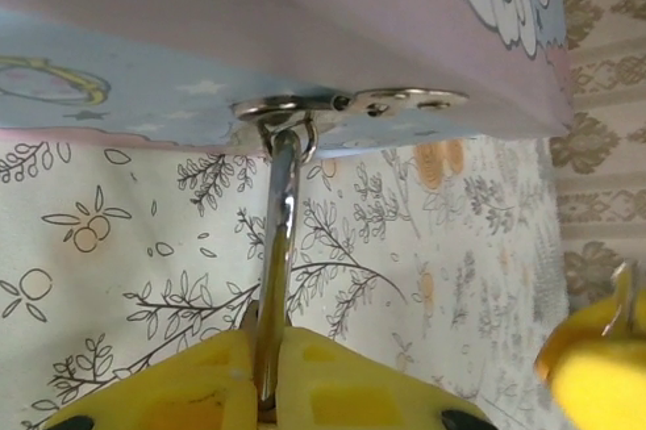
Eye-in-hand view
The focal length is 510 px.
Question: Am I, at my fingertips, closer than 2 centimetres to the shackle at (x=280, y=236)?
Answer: Nope.

